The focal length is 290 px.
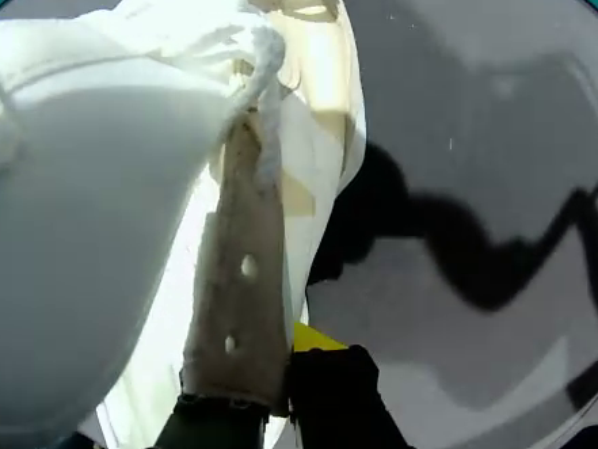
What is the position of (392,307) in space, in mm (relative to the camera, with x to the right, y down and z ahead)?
(56, 49, 161)

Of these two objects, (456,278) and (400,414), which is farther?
(400,414)

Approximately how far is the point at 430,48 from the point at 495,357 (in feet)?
0.702

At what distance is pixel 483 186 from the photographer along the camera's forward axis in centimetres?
14.3

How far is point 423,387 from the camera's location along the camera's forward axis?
170mm

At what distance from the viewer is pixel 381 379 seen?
0.560ft

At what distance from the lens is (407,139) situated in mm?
143

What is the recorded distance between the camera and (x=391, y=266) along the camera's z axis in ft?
0.514

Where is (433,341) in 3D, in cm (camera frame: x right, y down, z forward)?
(8.9, 7.6, 16.3)

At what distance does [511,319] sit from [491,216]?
0.265 feet

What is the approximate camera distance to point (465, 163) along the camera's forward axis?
14.2cm

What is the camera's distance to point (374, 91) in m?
0.140

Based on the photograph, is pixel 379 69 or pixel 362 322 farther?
pixel 362 322

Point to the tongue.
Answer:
(3,217)

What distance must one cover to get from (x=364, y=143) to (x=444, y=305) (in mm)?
109

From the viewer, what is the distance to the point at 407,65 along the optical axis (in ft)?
0.444

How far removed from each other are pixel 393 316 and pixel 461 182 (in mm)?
88

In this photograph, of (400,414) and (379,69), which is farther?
(400,414)
